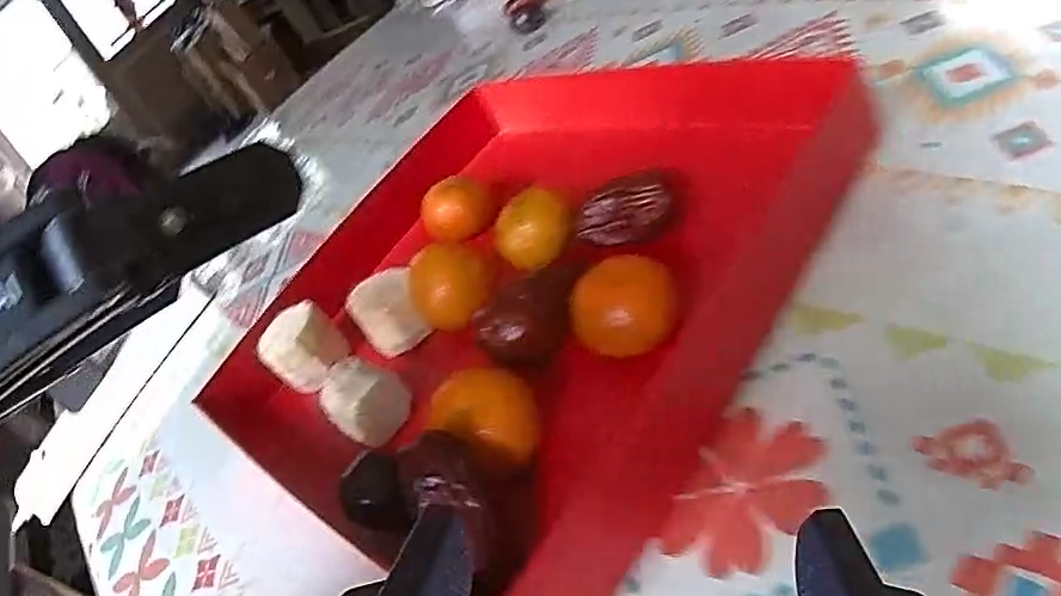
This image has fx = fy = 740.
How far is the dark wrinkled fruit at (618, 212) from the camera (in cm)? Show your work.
True span ≈ 3.9 cm
Opposite edges: (576, 224), (674, 198)
Apparent span = sqrt((674 - 576)^2 + (224 - 198)^2) = 101 px
Distance from the camera = focal length * true span / apparent span = 740 * 3.9 / 101 = 28.6 cm
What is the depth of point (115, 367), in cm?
42.5
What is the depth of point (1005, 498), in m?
0.16
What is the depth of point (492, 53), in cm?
54.4
